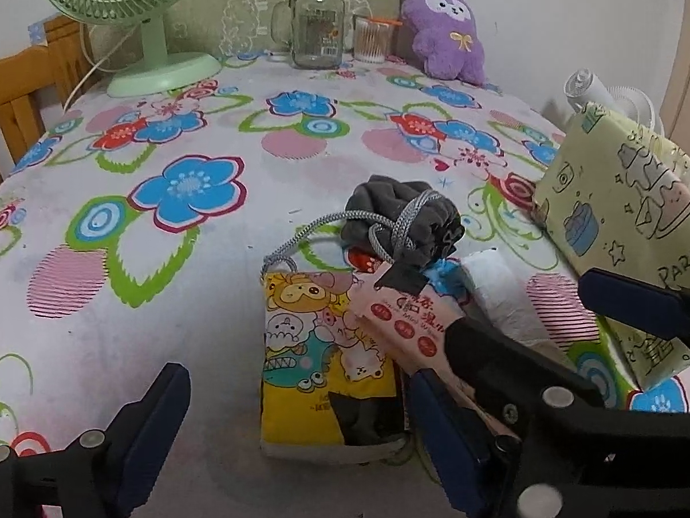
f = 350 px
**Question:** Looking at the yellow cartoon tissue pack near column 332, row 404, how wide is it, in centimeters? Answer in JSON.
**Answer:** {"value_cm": 4.6}

